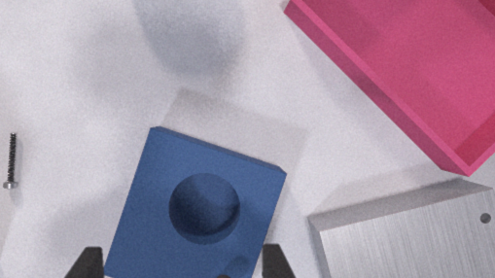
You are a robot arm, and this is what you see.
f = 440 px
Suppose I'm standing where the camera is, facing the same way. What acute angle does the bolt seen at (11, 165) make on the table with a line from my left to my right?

~86°

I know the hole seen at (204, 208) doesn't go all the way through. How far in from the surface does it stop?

~2.6 cm

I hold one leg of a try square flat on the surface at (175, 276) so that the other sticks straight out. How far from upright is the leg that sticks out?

~0°

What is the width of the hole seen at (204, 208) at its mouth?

~3.8 cm

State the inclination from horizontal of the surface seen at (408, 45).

~0°

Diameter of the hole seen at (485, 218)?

~0.6 cm

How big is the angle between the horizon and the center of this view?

~86°

